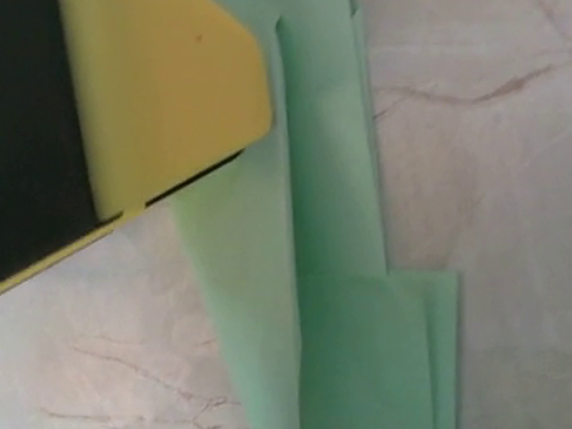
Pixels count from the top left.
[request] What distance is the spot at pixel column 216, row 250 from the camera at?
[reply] 0.131 meters
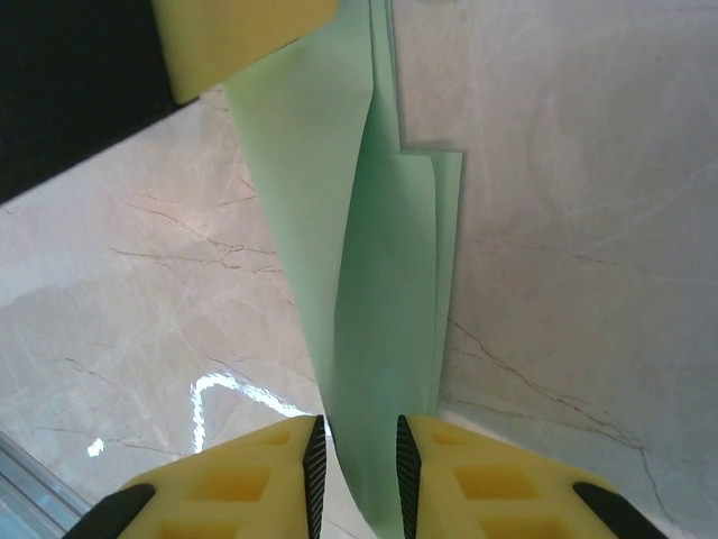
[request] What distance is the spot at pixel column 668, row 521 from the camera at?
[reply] 0.085 meters
